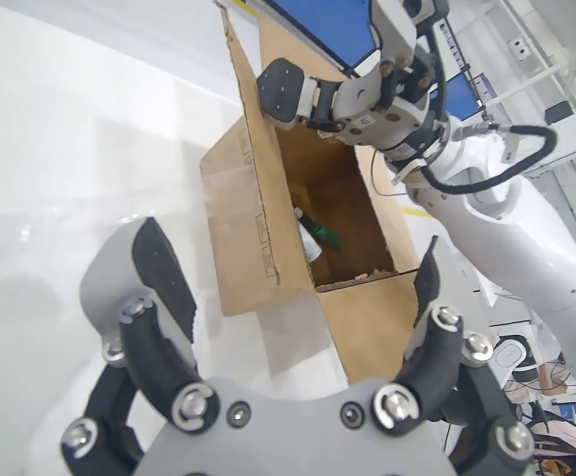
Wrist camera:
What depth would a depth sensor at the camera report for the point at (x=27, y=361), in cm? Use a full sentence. The distance from the camera to the point at (x=27, y=361) comes out to 22.4 cm.
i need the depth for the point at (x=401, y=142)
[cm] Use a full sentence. Seen from the camera, the point at (x=401, y=142) lies at a depth of 22.7 cm.
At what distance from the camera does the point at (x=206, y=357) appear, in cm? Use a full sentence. In camera coordinates, the point at (x=206, y=357) has a depth of 33.1 cm.
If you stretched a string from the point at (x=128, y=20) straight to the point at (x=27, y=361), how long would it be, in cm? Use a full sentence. A straight line from the point at (x=128, y=20) to the point at (x=27, y=361) would be 160.7 cm long.
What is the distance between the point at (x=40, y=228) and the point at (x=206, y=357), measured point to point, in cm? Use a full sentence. distance from the point at (x=40, y=228) to the point at (x=206, y=357) is roughly 22.1 cm
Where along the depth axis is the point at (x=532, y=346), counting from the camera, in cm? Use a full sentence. The camera sees the point at (x=532, y=346) at a depth of 148.2 cm.
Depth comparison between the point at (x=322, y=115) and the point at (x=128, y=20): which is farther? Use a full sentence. Between the point at (x=322, y=115) and the point at (x=128, y=20), the more distant from the lens is the point at (x=128, y=20).
